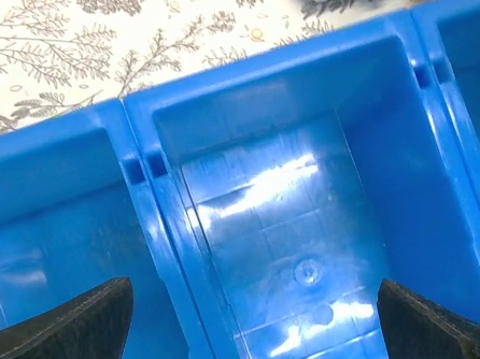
Query: Depth of the blue bin at (307, 178) from the viewer (inches)?
Result: 12.6
Query: Does the ray from the fingers go within 2 in of the blue bin at (307, 178)?
Result: No
